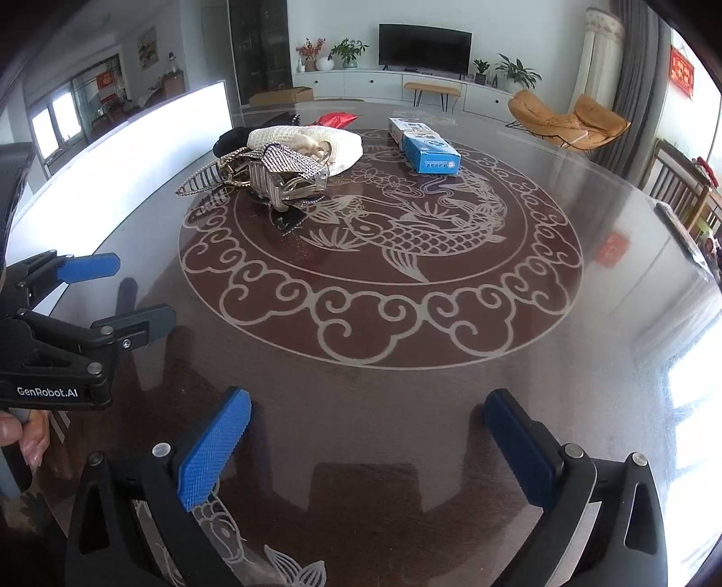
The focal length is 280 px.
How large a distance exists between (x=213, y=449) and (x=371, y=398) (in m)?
0.068

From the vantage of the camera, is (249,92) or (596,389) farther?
(249,92)

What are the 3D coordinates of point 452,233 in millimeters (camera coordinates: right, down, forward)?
(60, -53, 181)

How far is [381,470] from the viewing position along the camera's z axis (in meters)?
0.096

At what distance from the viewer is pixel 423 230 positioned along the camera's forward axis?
0.181 meters

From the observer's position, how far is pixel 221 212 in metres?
0.201

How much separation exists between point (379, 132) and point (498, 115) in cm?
251.5

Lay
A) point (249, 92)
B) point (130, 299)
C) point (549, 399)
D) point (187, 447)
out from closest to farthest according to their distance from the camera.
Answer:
point (187, 447) → point (549, 399) → point (130, 299) → point (249, 92)

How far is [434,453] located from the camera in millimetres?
100

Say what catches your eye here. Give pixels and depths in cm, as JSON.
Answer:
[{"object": "blue box", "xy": [427, 147], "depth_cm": 21.9}, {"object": "table", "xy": [406, 361], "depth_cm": 12.5}]

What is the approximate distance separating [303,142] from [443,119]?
0.323 meters

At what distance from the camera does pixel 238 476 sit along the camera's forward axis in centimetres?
9.2

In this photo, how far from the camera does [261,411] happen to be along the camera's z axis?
0.360 feet

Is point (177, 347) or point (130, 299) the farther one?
point (130, 299)

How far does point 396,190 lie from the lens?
0.700 ft

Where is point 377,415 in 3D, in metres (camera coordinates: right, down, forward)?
(0.005, 0.044, 0.110)

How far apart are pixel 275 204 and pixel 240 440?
0.453 ft

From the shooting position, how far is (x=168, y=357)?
12.3 cm
